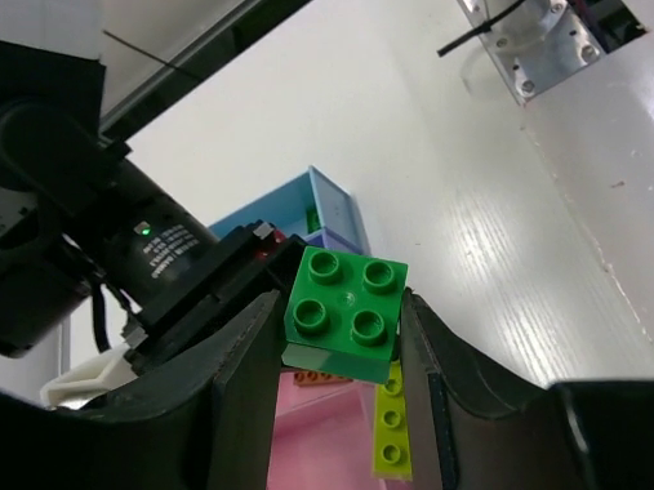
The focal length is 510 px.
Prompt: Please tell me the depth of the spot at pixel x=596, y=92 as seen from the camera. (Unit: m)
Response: about 0.437m

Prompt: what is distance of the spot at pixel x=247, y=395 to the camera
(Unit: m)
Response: about 0.100m

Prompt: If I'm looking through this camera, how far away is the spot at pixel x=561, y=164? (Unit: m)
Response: about 0.436m

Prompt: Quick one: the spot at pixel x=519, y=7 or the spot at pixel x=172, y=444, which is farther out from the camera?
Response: the spot at pixel x=519, y=7

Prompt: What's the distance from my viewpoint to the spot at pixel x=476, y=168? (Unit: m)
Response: about 0.489m

